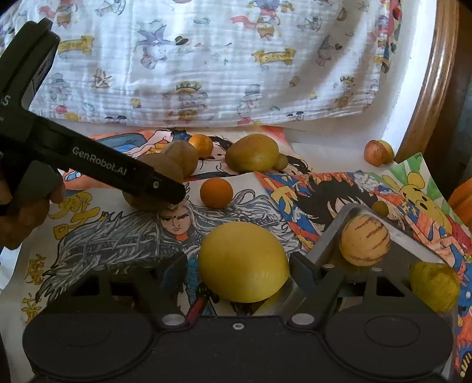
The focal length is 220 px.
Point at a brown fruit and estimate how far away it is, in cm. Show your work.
Location: (179, 150)
Edges: (170, 142), (195, 169)
Span in pixels = √((195 - 170)² + (169 - 142)²) = 37 px
Physical span ≈ 4.4 cm
Depth = focal length × physical span / span in pixels = 220 × 4.4 / 37 = 26.2 cm
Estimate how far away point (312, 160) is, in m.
0.394
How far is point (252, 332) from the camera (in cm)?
5.1
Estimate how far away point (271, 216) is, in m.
0.234
